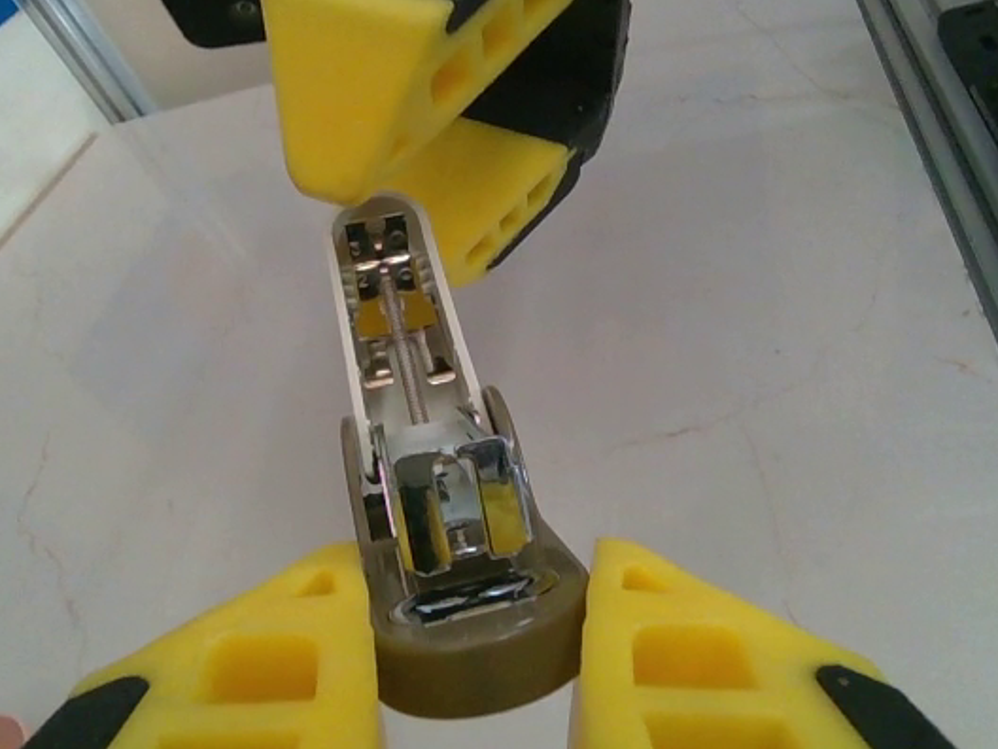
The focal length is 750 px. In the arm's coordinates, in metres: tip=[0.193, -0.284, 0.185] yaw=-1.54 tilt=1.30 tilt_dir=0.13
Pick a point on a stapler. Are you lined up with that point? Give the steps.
Stapler: pixel (454, 498)
Going straight down, the gripper lands at: (482, 593)
Error right in the picture ≈ 0.001 m
Error up in the picture ≈ 0.005 m
Picture right, in the arm's axes = (cos(yaw), sin(yaw)) = (cos(-1.54), sin(-1.54)) = (0.031, -1.000)
Picture up, in the arm's axes = (-sin(yaw), cos(yaw)) = (1.000, 0.031)
Move = error right · picture right + error up · picture up = 0.001 · (0.031, -1.000) + 0.005 · (1.000, 0.031) = (0.005, -0.001) m
Goal = tip + move = (0.193, -0.284) + (0.005, -0.001) = (0.198, -0.285) m
Distance to move = √(0.005² + (-0.001)²) = 0.005 m
Lined up (within 0.02 m)? 0.005 < 0.02, so yes
